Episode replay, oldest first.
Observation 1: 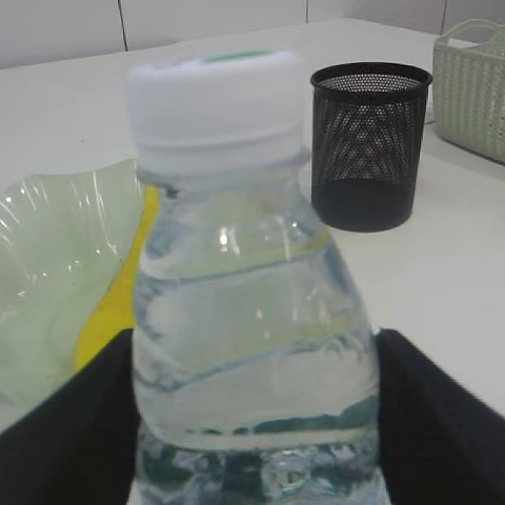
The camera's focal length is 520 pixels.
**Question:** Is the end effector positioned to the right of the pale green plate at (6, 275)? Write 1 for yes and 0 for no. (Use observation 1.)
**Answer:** 1

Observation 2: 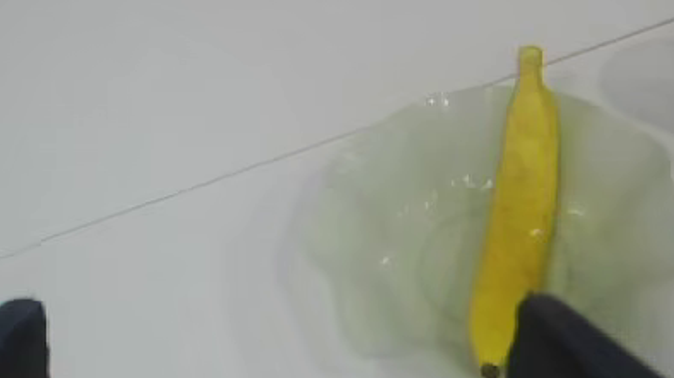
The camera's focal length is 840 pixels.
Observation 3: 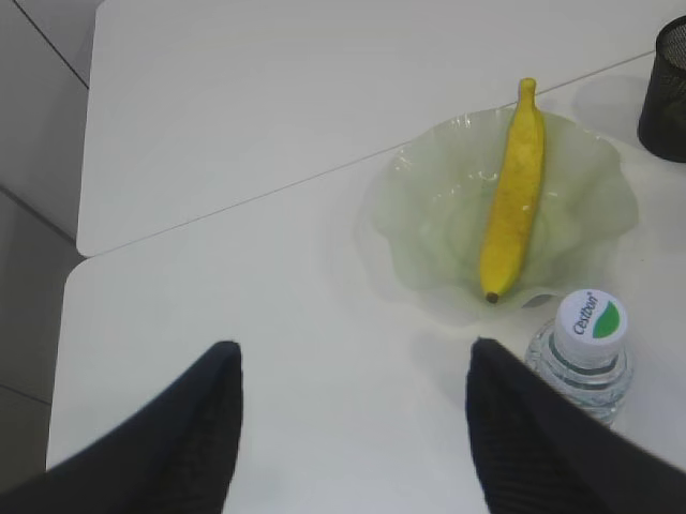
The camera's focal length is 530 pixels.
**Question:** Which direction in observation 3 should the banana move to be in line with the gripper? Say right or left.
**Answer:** left

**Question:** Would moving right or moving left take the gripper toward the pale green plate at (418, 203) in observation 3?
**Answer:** right

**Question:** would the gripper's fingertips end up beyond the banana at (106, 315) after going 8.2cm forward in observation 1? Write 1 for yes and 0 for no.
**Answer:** 0

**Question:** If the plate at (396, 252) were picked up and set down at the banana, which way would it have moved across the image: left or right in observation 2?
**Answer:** right

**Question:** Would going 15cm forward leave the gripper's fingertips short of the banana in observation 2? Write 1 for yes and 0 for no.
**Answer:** 1

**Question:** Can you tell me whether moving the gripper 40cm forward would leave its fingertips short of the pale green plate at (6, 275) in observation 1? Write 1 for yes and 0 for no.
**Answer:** 0

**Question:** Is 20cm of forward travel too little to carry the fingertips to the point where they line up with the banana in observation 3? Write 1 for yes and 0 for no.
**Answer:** 1

